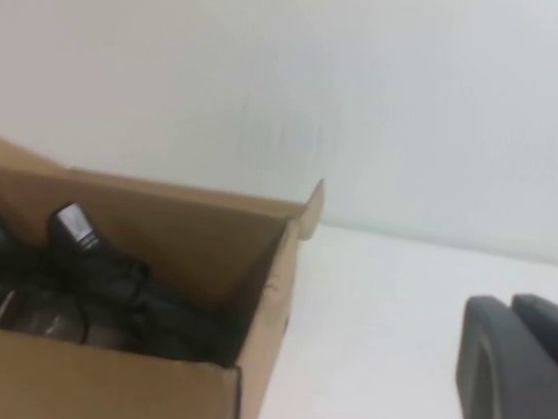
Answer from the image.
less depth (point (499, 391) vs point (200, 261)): Point (499, 391).
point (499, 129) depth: 71.2 cm.
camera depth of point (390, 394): 51.4 cm.
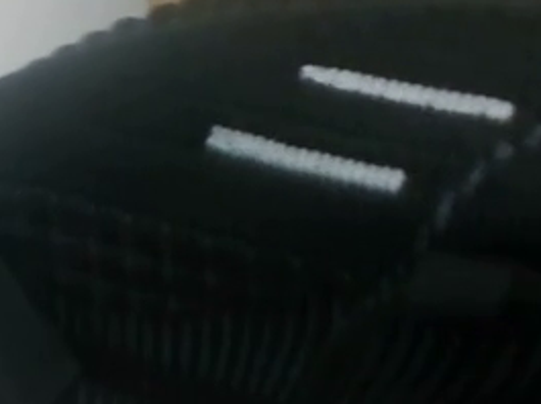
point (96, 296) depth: 16.4 cm.
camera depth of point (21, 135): 16.6 cm.
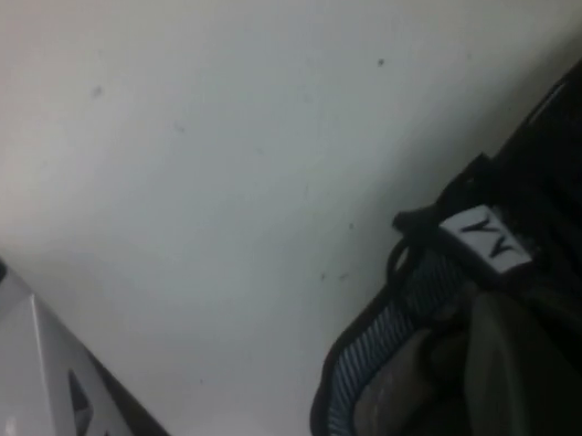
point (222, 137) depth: 40.7 cm.
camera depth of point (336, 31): 39.5 cm.
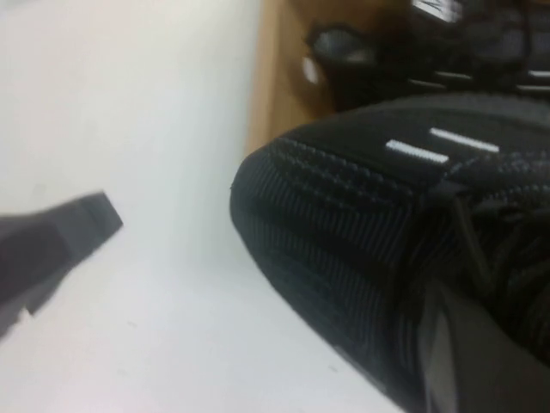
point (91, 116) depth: 78.5 cm.
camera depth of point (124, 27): 81.3 cm.
